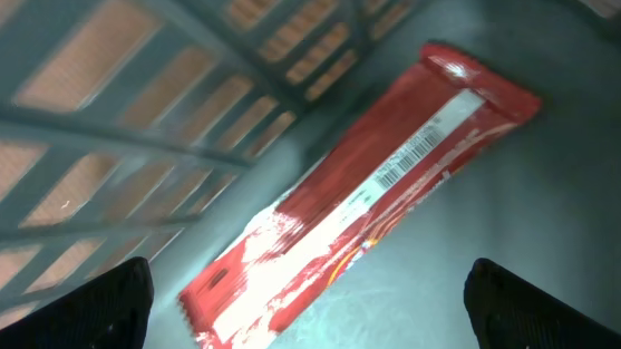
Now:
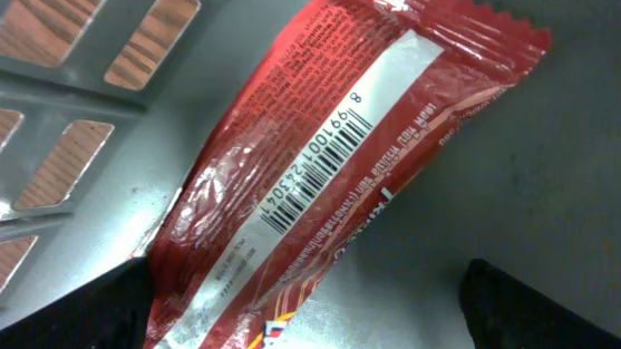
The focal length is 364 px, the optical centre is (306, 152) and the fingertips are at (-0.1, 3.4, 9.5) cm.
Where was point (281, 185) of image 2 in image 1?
[388, 163]
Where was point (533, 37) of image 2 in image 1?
[533, 101]
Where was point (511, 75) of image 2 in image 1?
[518, 118]
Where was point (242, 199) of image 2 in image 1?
[365, 169]
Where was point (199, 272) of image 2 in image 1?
[334, 202]
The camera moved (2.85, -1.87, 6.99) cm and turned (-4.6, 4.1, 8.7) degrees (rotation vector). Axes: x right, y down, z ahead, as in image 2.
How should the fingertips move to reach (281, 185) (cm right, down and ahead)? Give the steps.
Same point in image 1: (388, 163)
Lens distortion: small
Without the rotation = (388, 163) rotated by (4.6, -4.1, -8.7) degrees = (360, 123)
Shift in x = 360 - 281 = 79 px
Pixels from centre = 360 - 306 = 54 px
Depth = (focal length * move right - pixels from centre * move ahead) / shift = (364 * 2.85 - 54 * 6.99) / 79 = (1037.4 - 377.46) / 79 = 659.94 / 79 = 8.4 cm
Right of the camera = (x - centre x) * depth / focal length = (281 - 306) * 8.4 / 364 = -0.6 cm
Down from the camera = (y - centre y) * depth / focal length = (185 - 152) * 8.4 / 364 = 0.8 cm
From the fingertips = (right, down, depth) - fingertips = (-0.6, 0.8, 8.4) - (-0.1, 3.4, 9.5) = (-0.5, -2.6, -1.1) cm
Would closing now pinch that exact spot? no
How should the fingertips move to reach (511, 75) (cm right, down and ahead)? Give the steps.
Same point in image 1: (518, 118)
Lens distortion: small, but the point shifts too little to triangulate reliably
Estimated depth ~ 8.2 cm
Right of the camera = (x - centre x) * depth / focal length = (511 - 306) * 8.2 / 364 = 4.6 cm
Down from the camera = (y - centre y) * depth / focal length = (75 - 152) * 8.2 / 364 = -1.7 cm
From the fingertips = (right, down, depth) - fingertips = (4.6, -1.7, 8.2) - (-0.1, 3.4, 9.5) = (4.7, -5.1, -1.3) cm
Would closing now pinch that exact spot? no
